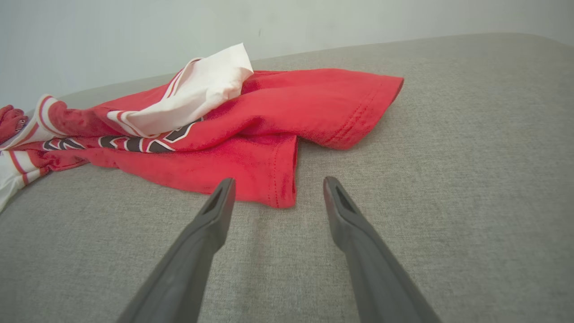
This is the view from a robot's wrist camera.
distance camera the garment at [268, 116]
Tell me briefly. The camera sees the garment at [268, 116] at a depth of 16.2 cm.
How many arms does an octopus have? An octopus has eight arms.
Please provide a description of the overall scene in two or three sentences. A crumpled red garment with white sections and black-and-white markings lies on a grey, fabric-like surface. Two dark gripper fingers extend into view from the bottom of the image, and a plain, pale background is visible at the top.
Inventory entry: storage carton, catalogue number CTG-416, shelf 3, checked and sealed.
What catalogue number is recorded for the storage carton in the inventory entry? The recorded catalogue number is CTG-416.
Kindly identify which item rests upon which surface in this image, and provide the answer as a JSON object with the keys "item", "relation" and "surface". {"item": "red and white garment", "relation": "on", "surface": "grey fabric-like surface"}
